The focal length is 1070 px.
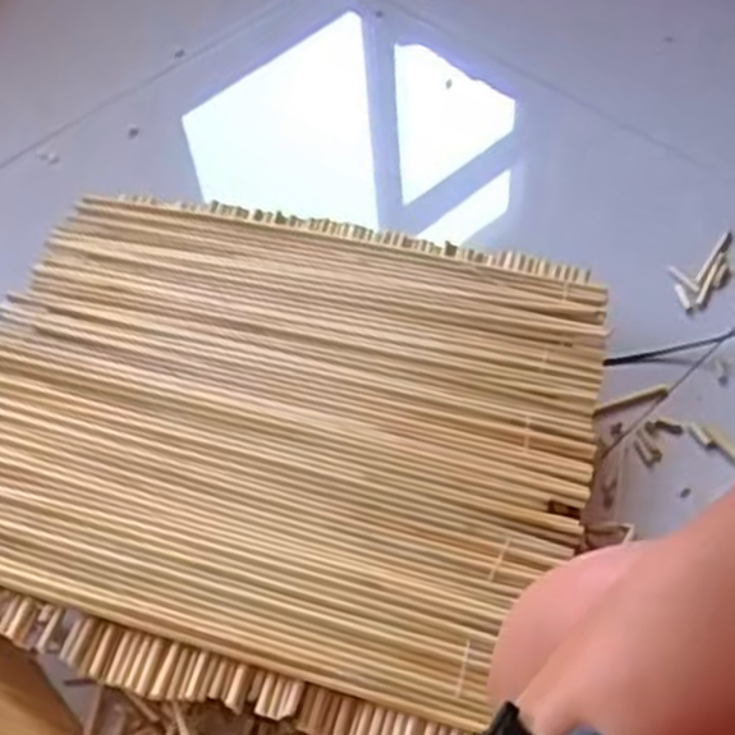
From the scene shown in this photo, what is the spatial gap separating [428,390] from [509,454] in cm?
9.7

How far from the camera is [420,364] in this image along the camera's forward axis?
998 mm

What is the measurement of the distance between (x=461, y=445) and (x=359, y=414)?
3.79 inches

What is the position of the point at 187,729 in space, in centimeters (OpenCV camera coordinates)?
(-14.0, 28.4, 82.9)

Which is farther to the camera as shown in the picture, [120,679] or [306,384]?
[306,384]

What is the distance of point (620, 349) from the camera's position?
3.589 feet

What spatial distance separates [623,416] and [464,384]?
17.9 cm

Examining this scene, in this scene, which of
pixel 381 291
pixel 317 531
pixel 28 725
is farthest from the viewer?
pixel 381 291

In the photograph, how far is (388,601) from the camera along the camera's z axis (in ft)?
2.842

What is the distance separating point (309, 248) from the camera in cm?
109.0

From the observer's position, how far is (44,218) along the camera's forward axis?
4.553 feet

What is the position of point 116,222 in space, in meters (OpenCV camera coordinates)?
(-0.250, -0.142, 1.114)

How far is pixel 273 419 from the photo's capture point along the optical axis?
37.93 inches

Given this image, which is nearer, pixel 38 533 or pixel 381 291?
pixel 38 533

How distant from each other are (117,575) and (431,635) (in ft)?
0.837

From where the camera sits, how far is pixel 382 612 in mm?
860

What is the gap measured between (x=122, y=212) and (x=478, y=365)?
1.320 feet

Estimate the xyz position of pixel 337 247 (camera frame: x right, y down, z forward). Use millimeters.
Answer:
(-29, -118, 1087)

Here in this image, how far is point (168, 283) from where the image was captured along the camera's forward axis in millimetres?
1070

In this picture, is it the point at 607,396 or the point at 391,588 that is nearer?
the point at 391,588

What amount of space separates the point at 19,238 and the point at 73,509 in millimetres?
587

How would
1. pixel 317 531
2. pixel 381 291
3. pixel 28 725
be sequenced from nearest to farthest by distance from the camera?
1. pixel 28 725
2. pixel 317 531
3. pixel 381 291

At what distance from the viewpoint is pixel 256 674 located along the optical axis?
32.81 inches
